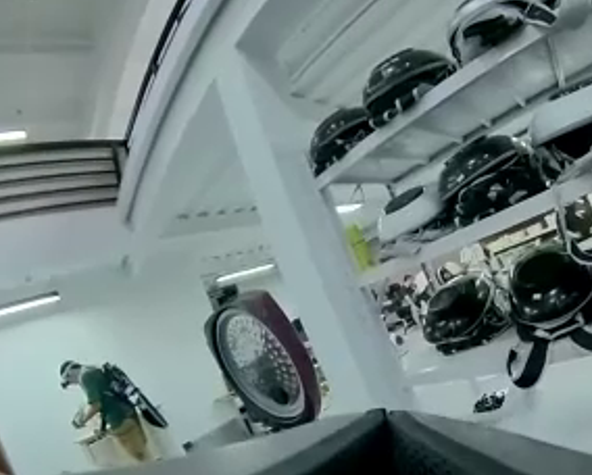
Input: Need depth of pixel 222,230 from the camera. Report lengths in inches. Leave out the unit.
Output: 158.4
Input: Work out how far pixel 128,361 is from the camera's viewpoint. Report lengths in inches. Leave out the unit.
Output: 157.3
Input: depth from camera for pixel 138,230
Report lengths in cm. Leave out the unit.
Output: 322.3
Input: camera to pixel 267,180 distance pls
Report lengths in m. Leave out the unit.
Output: 1.365
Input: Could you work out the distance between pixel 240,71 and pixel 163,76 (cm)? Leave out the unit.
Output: 78.9
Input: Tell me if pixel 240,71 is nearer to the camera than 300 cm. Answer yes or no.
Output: yes
